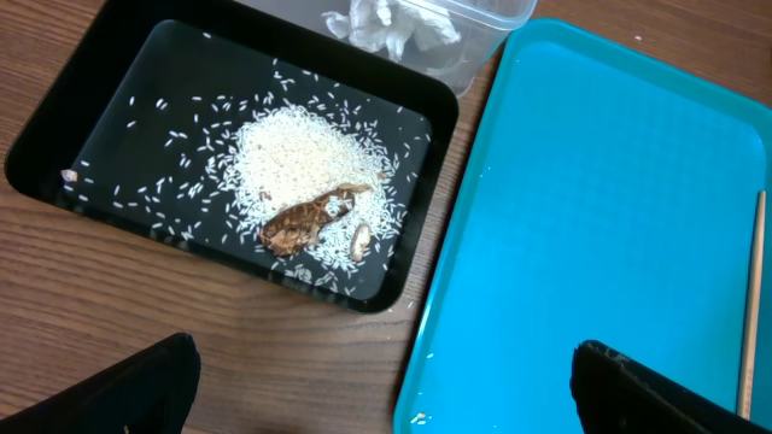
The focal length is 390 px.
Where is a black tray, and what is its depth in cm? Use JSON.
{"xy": [175, 50], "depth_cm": 31.6}
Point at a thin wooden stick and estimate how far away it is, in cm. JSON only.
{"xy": [746, 367], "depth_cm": 32.8}
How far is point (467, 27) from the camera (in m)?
0.26
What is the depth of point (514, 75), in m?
0.36
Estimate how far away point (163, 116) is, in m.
0.30
